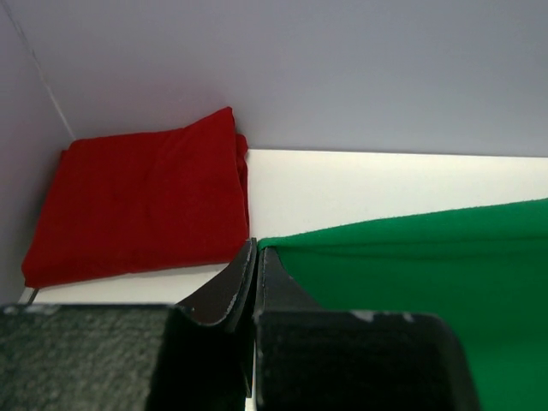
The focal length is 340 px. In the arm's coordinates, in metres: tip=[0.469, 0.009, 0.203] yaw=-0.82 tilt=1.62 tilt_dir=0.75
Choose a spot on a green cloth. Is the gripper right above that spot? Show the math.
Green cloth: at (471, 265)
Spot straight below the gripper: (264, 363)
Offset right in the image ≈ 0.089 m
Offset up in the image ≈ -0.012 m, ignoring height (the point only appears above the landing spot because of the viewpoint)
Image right, in the arm's axes = (cos(yaw), sin(yaw)) = (cos(-0.82), sin(-0.82)) = (0.682, -0.731)
Image up, in the arm's axes = (-sin(yaw), cos(yaw)) = (0.731, 0.682)
Move = offset right × image right + offset up × image up = 0.089 × (0.682, -0.731) + (-0.012) × (0.731, 0.682) = (0.052, -0.073) m
New position = tip + move = (0.469, 0.009) + (0.052, -0.073) = (0.521, -0.064) m
Distance to move = √(0.052² + (-0.073)²) = 0.090 m
Lined up (within 0.02 m)? 0.090 ≥ 0.02, so no
